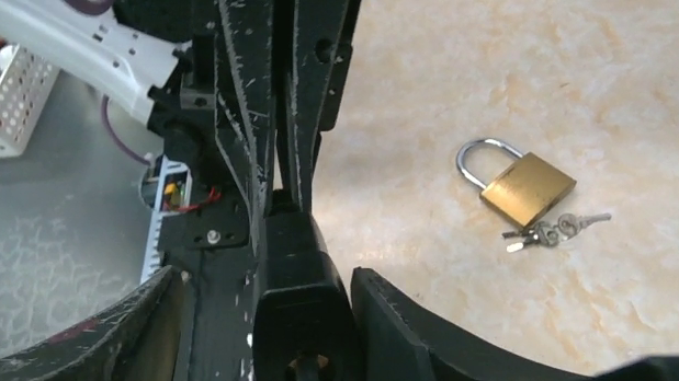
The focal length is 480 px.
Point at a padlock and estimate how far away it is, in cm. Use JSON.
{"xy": [533, 185], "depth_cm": 42.4}
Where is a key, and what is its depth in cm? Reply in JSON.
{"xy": [572, 223], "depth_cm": 41.2}
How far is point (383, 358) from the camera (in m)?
0.107
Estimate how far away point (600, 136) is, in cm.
44.9
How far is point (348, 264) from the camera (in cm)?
45.3
